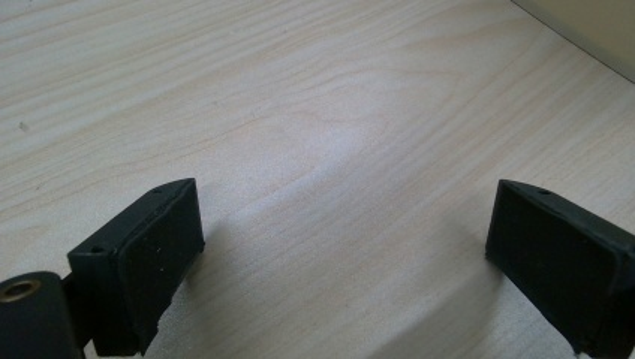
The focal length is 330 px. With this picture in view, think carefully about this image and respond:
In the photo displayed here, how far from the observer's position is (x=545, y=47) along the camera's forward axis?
14.6cm

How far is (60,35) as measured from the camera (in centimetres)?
14.2

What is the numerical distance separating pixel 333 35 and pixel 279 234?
95 millimetres

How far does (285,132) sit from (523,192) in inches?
3.11

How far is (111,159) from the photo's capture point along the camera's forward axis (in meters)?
0.115

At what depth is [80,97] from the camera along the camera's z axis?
12.7 centimetres

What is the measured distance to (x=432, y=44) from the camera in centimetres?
14.5

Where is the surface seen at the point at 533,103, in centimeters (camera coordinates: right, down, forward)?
(8.8, -3.1, 13.2)

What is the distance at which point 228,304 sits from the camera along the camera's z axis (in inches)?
3.74

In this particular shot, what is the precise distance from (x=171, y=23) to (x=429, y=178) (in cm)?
13.2

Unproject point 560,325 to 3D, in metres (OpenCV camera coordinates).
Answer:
(0.051, 0.031, 0.068)

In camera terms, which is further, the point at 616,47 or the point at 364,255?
the point at 616,47

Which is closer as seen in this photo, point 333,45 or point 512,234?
point 512,234

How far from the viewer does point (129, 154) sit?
116mm

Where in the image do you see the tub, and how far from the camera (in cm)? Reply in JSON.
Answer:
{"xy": [592, 33], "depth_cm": 14.3}

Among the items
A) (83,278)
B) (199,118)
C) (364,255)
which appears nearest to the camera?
(83,278)

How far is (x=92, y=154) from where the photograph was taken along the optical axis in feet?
0.380

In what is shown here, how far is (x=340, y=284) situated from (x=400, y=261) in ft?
0.067
